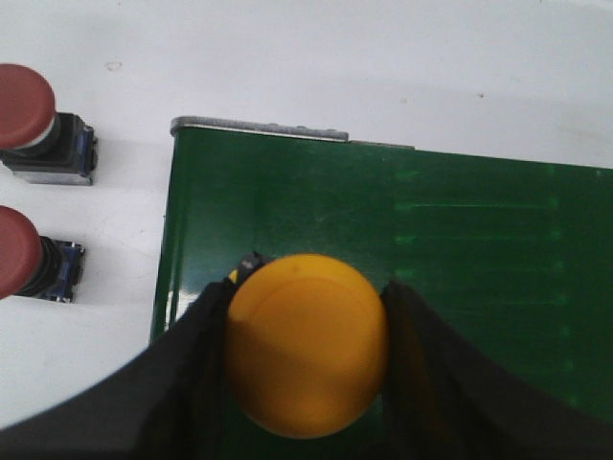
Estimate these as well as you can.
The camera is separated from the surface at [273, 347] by 10.9 cm.
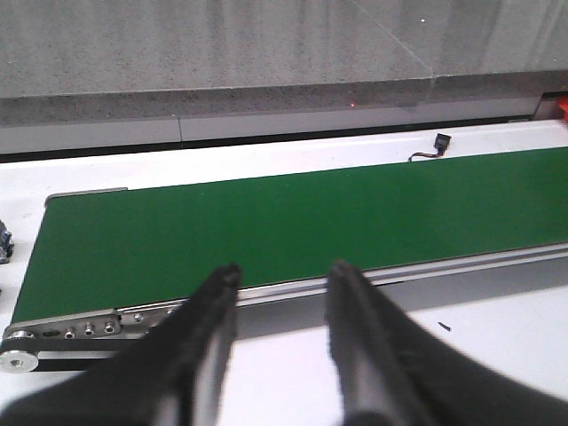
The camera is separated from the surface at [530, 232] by 42.4 cm.
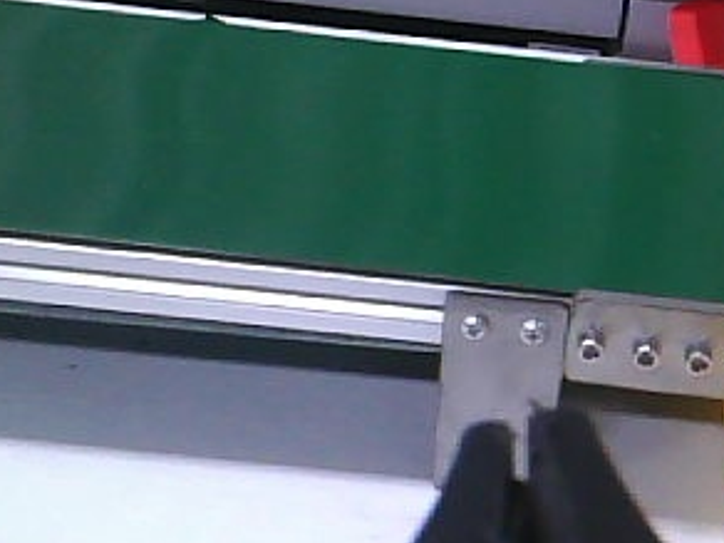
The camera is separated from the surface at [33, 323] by 42.2 cm.
